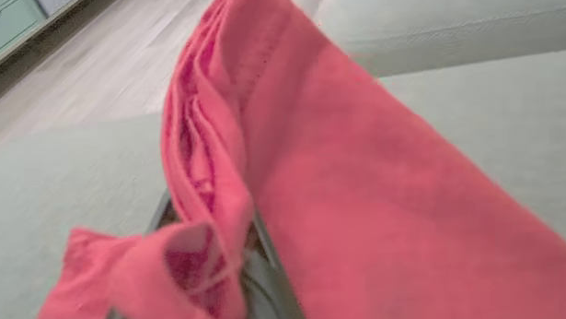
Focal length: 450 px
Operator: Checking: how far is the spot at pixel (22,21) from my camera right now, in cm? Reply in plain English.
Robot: The z-distance from the camera to the spot at pixel (22,21) is 204.4 centimetres.
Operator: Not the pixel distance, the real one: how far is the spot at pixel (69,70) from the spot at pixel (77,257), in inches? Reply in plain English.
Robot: The actual distance between the spot at pixel (69,70) and the spot at pixel (77,257) is close to 76.8 inches.
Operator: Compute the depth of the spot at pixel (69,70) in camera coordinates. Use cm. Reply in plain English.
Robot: In this image, the depth of the spot at pixel (69,70) is roughly 190.9 centimetres.
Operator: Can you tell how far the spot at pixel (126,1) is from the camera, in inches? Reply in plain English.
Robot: The distance between the lens and the spot at pixel (126,1) is 100.5 inches.
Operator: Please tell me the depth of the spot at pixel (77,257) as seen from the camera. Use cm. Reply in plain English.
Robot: From where the picture was taken, the spot at pixel (77,257) is about 21.6 centimetres away.
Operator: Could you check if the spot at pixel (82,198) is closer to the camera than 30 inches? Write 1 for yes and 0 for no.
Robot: 1
